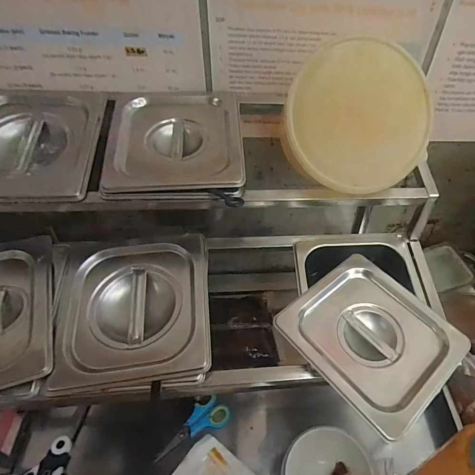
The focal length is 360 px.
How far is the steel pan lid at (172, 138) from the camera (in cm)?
45.0
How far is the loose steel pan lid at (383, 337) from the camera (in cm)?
40.9
